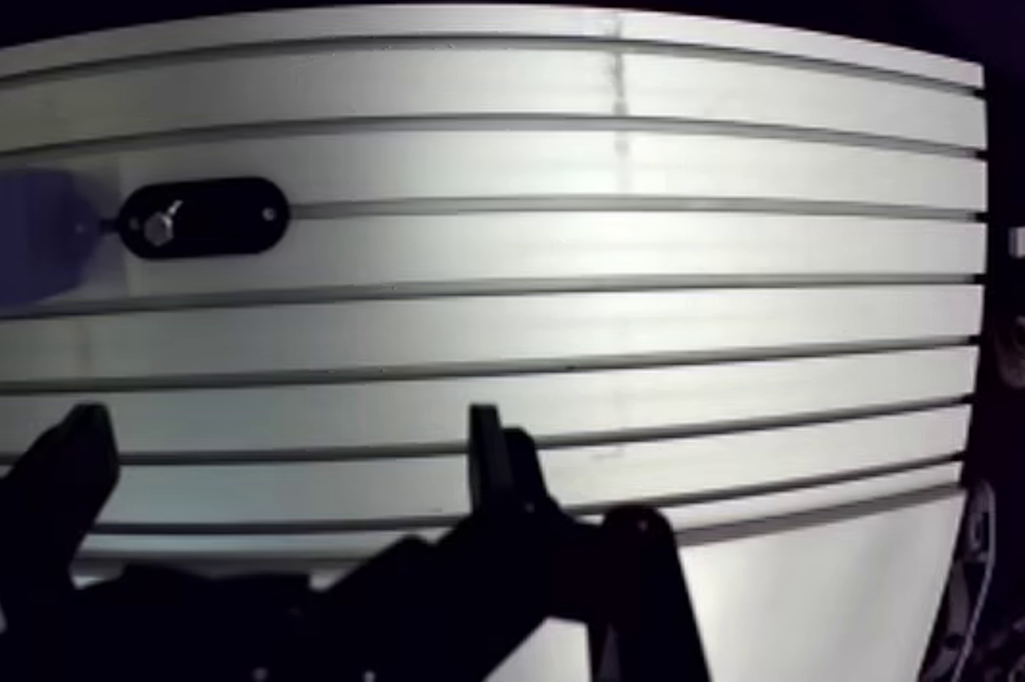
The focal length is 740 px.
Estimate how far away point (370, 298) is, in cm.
44.4
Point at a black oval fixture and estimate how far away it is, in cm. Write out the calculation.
Pixel: (222, 216)
Opposite edges: (200, 181), (205, 256)
Span in pixels = sqrt((205 - 200)^2 + (256 - 181)^2) = 75 px
Real span ≈ 4.4 cm
Depth = focal length * real span / span in pixels = 740 * 4.4 / 75 = 43.4 cm
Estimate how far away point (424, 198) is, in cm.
43.4
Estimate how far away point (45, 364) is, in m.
0.435
